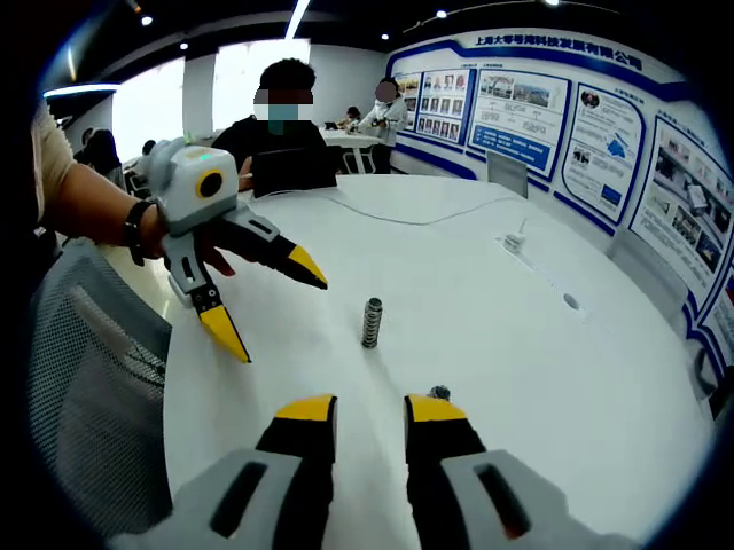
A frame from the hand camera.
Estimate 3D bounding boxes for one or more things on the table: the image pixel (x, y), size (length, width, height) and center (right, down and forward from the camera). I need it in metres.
1. metal spring: [373, 308]; [0.013, 0.011, 0.057]; [0.004, 0.048, 0.217] m

